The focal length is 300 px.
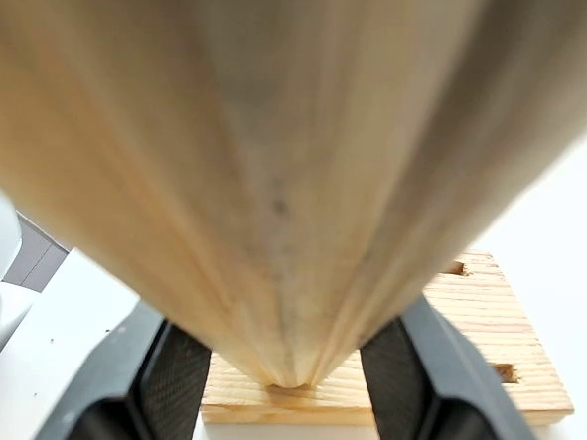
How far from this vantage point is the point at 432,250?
55 millimetres

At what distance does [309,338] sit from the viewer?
0.067 m

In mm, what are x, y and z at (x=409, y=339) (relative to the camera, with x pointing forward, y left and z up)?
(59, -23, -24)

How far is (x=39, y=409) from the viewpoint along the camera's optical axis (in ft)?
0.527

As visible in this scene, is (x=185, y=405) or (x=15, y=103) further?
(x=185, y=405)

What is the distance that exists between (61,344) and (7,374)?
31mm

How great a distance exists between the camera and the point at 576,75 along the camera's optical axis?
47 millimetres

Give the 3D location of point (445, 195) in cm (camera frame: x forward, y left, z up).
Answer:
(4.8, -2.4, 0.4)

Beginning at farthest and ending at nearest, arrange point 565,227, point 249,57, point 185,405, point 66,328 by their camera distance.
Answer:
point 565,227 > point 66,328 > point 185,405 > point 249,57

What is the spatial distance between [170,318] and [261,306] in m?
0.020

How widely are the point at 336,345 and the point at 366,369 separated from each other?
1.5cm

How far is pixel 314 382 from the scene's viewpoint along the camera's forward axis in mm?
93

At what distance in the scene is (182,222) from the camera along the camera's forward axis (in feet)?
0.159

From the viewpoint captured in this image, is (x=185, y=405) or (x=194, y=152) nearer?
(x=194, y=152)

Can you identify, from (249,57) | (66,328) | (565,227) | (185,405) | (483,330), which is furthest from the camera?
(565,227)

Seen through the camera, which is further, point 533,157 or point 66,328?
point 66,328

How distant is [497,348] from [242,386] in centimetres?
11.3

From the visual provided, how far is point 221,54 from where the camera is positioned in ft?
0.145

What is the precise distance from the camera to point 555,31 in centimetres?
4.6

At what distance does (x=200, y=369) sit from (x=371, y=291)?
0.048 metres

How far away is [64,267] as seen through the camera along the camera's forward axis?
226 mm

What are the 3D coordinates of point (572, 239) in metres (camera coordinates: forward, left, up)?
(0.313, -0.291, -0.021)
